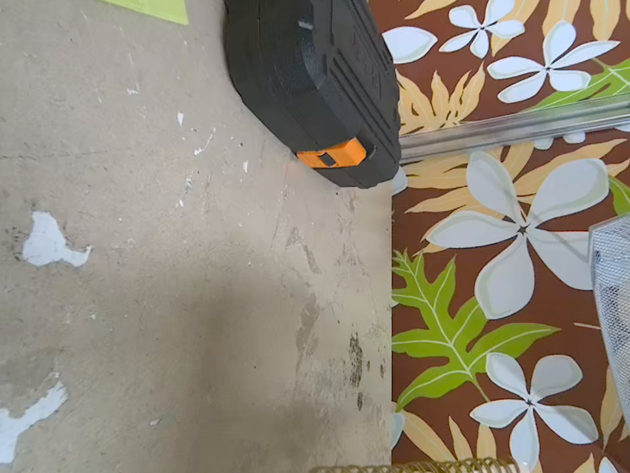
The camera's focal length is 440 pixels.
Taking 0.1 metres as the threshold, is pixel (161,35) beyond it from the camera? Yes
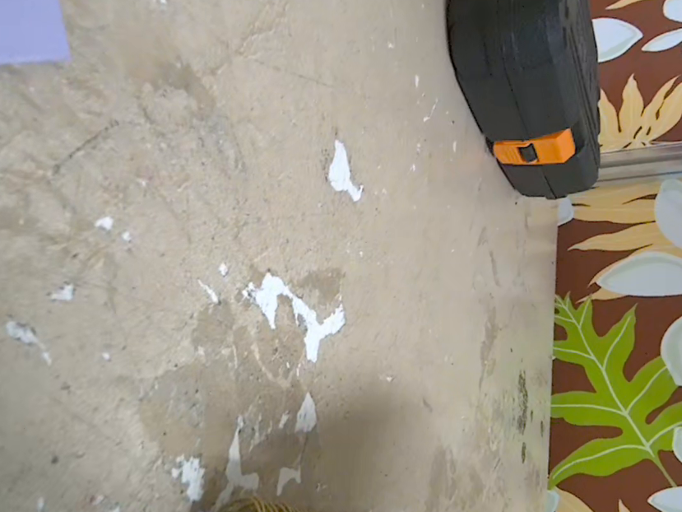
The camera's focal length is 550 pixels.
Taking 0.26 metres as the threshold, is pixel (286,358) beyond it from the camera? No
